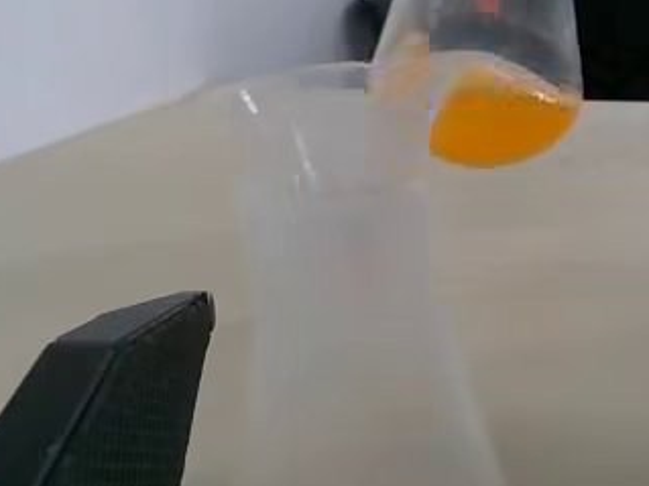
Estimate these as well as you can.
The spot at (x=102, y=116) or the spot at (x=110, y=446), which one's closer?
1: the spot at (x=102, y=116) 2: the spot at (x=110, y=446)
2
How far back from the lens is the spot at (x=173, y=448)?
1: 8.9 cm 2: 19.0 cm 3: 40.7 cm
1
How far does the spot at (x=108, y=454) lie from the point of view of this shot?
1: 12.0 cm 2: 2.5 cm 3: 4.2 cm 4: 7.1 cm
4
how far the spot at (x=110, y=446) from the spot at (x=25, y=456)
0.8 cm.
